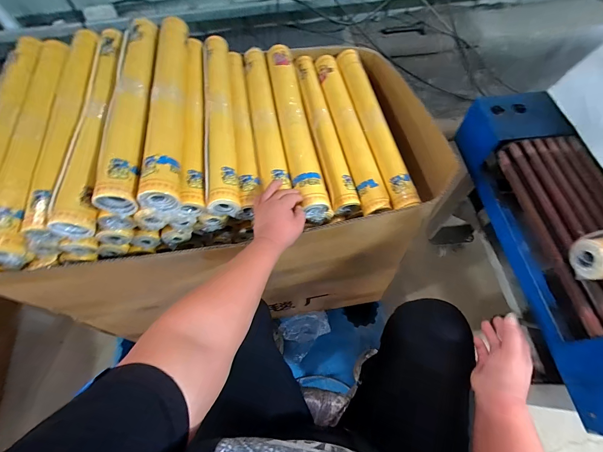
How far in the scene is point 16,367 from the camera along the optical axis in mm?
1042

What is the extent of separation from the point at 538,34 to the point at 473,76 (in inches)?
10.60

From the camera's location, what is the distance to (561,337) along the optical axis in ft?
1.58

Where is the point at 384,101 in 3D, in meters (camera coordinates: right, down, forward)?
(0.235, -0.350, 0.795)

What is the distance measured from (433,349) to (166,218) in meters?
0.53

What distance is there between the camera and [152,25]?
2.213 feet

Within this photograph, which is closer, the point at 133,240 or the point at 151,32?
the point at 133,240

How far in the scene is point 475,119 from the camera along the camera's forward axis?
2.117 ft

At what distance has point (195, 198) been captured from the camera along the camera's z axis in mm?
518

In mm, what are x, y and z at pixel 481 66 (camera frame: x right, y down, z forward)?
(888, -785, 1388)

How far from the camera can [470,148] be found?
2.227 feet

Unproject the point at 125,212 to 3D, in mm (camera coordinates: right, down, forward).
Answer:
(-310, -24, 497)

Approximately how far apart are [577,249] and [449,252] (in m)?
0.76

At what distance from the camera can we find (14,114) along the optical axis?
0.58 m

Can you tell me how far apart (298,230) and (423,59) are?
4.234ft

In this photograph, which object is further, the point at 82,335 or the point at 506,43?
the point at 506,43

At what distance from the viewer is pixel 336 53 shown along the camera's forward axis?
0.81 m

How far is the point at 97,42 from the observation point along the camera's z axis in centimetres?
64.9

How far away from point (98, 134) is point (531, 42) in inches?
68.83

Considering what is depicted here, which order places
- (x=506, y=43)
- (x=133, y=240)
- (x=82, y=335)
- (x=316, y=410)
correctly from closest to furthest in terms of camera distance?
1. (x=316, y=410)
2. (x=133, y=240)
3. (x=82, y=335)
4. (x=506, y=43)

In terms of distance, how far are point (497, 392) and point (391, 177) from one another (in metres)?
0.43

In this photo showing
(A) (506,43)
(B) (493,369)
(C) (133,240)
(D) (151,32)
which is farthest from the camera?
(A) (506,43)
